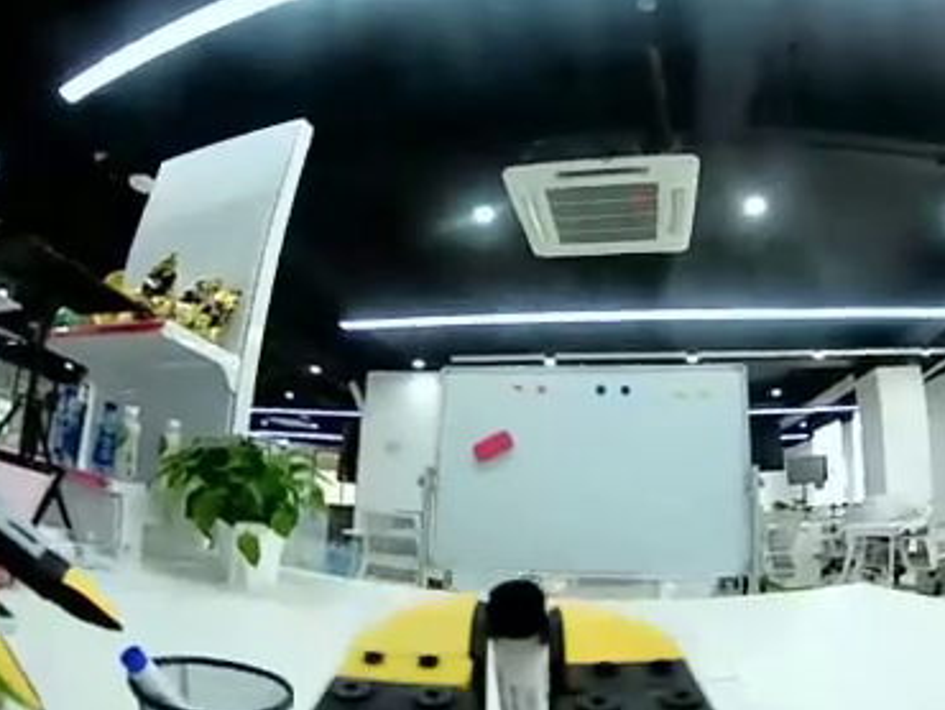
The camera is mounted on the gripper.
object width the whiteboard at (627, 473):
1.9 feet
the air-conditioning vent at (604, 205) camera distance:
8.9 feet
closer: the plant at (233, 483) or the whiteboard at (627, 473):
the plant
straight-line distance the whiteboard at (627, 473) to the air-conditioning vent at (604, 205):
5.5 feet
